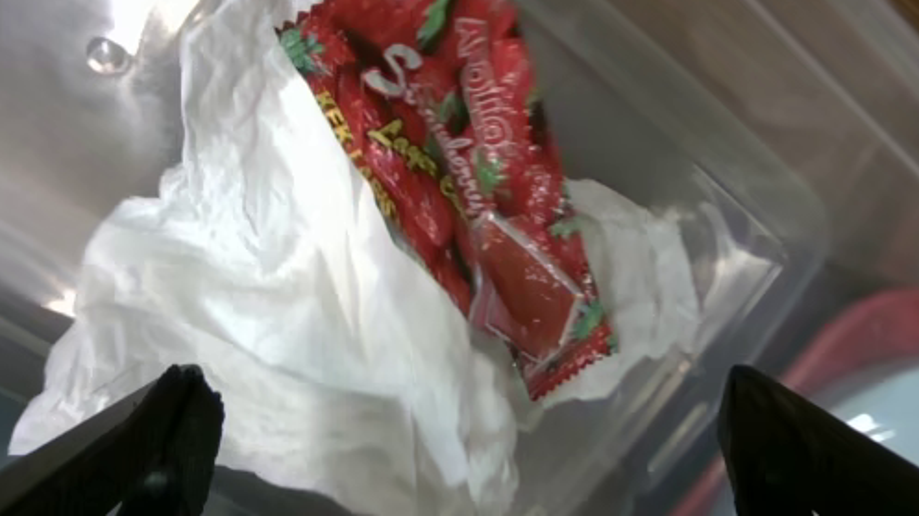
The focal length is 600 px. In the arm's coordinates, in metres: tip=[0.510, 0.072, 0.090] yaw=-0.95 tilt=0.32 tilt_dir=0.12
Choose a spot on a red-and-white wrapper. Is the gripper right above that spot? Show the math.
Red-and-white wrapper: at (470, 184)
Spot straight below the gripper: (435, 291)
Gap right in the picture ≈ 0.009 m
Gap up in the picture ≈ 0.024 m
Picture right, in the arm's axes = (cos(yaw), sin(yaw)) = (cos(-0.95), sin(-0.95)) = (0.582, -0.813)
Picture up, in the arm's axes = (-sin(yaw), cos(yaw)) = (0.813, 0.582)
Move = gap right × picture right + gap up × picture up = 0.009 × (0.582, -0.813) + 0.024 × (0.813, 0.582) = (0.025, 0.007) m
New position = tip + move = (0.510, 0.072) + (0.025, 0.007) = (0.535, 0.079) m
Length of the move = √(0.025² + 0.007²) = 0.026 m
Lined up (within 0.02 m)? 0.026 ≥ 0.02, so no
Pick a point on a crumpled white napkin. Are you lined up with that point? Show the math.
Crumpled white napkin: at (287, 333)
Spot straight below the gripper: (435, 291)
Gap right in the picture ≈ -0.036 m
Gap up in the picture ≈ -0.014 m
Picture right, in the arm's axes = (cos(yaw), sin(yaw)) = (cos(-0.95), sin(-0.95)) = (0.582, -0.813)
Picture up, in the arm's axes = (-sin(yaw), cos(yaw)) = (0.813, 0.582)
Move = gap right × picture right + gap up × picture up = -0.036 × (0.582, -0.813) + (-0.014) × (0.813, 0.582) = (-0.032, 0.021) m
New position = tip + move = (0.510, 0.072) + (-0.032, 0.021) = (0.478, 0.093) m
Length of the move = √((-0.032)² + 0.021²) = 0.038 m
Lined up (within 0.02 m)? 0.038 ≥ 0.02, so no
